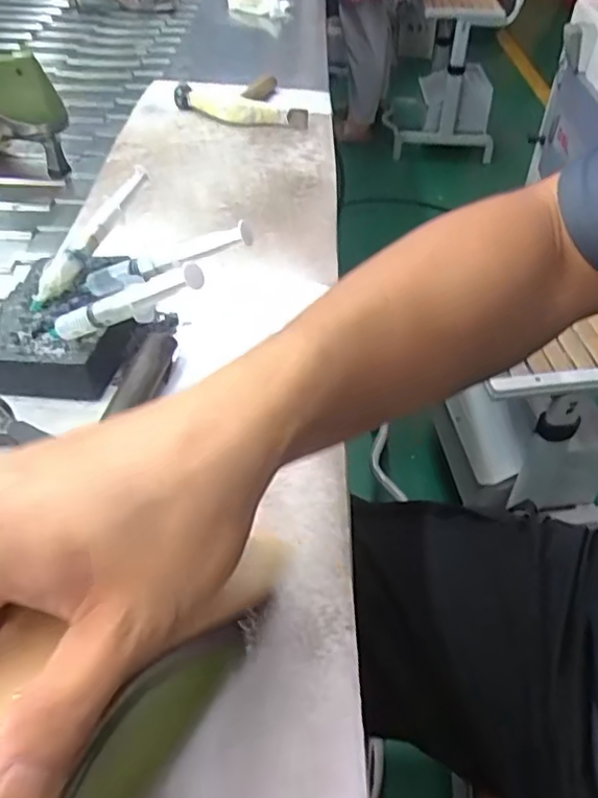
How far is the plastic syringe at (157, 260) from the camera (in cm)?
42.1
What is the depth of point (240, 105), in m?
0.79
